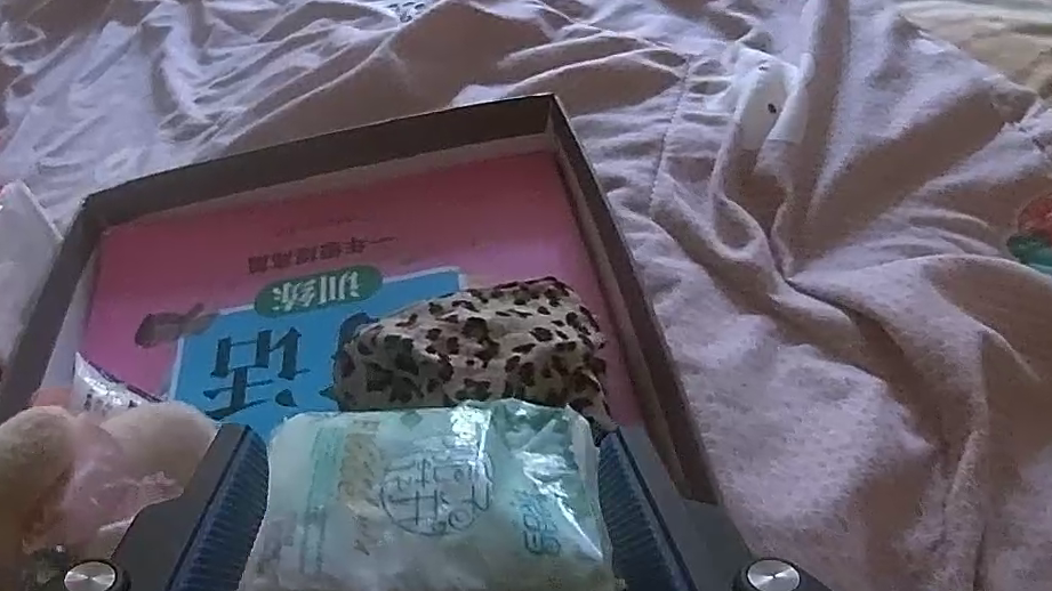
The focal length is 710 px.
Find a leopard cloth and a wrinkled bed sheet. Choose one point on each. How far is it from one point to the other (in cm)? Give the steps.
Leopard cloth: at (524, 342), depth ≈ 19.2 cm
Wrinkled bed sheet: at (924, 414), depth ≈ 17.2 cm
Gap in the image plane ≈ 12.5 cm
Depth gap = 19.2 − 17.2 = 2.0 cm
Straight-line distance = √(gap in the image plane² + depth gap²) = √(12.5² + 2.0²) = 12.7 cm
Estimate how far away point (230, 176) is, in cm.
31.2
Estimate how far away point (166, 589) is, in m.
0.076
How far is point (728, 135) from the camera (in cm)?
28.4
